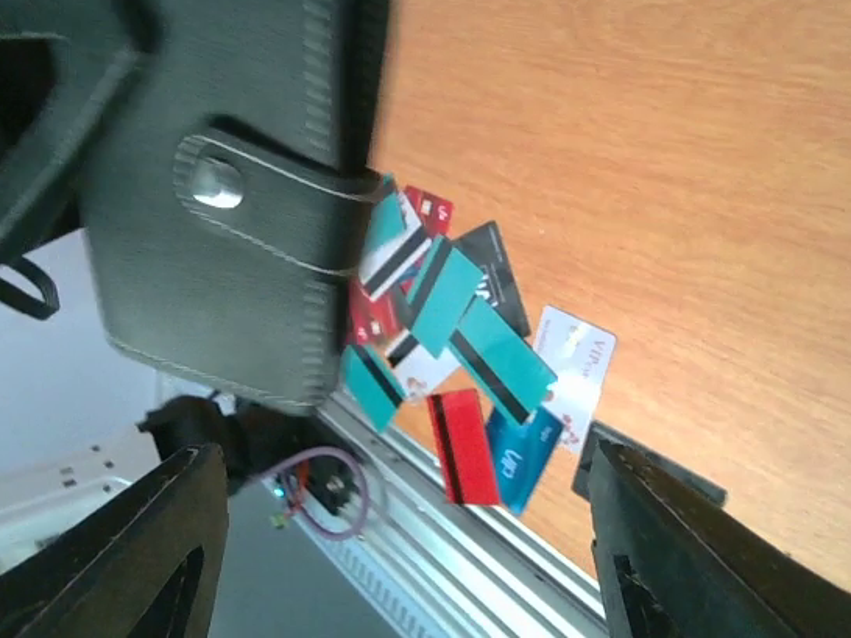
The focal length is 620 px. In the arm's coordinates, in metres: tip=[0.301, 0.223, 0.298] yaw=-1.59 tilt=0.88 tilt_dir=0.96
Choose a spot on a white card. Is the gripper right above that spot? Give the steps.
White card: at (575, 348)
Going straight down, the gripper lands at: (822, 326)
Offset right in the image: about -0.136 m
Offset up in the image: about -0.025 m
Image right, in the arm's axes = (cos(yaw), sin(yaw)) = (cos(-1.59), sin(-1.59)) = (-0.019, -1.000)
Image up, in the arm's axes = (-sin(yaw), cos(yaw)) = (1.000, -0.019)
Move = offset right * image right + offset up * image up = -0.136 * (-0.019, -1.000) + (-0.025) * (1.000, -0.019) = (-0.022, 0.136) m
New position = tip + move = (0.301, 0.223) + (-0.022, 0.136) = (0.279, 0.359) m
Length of the move = sqrt((-0.022)^2 + 0.136^2) = 0.138 m
Lined up (within 0.02 m)? 0.138 >= 0.02, so no
